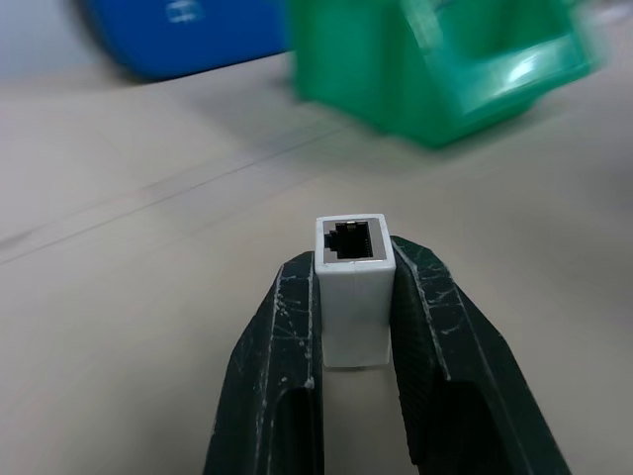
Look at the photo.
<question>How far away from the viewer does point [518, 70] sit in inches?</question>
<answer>7.3 inches</answer>
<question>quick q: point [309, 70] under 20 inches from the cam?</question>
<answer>Yes</answer>
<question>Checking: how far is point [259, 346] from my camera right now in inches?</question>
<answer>2.5 inches</answer>
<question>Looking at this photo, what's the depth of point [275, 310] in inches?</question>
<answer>2.8 inches</answer>
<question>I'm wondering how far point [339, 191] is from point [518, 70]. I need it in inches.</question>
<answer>4.2 inches</answer>
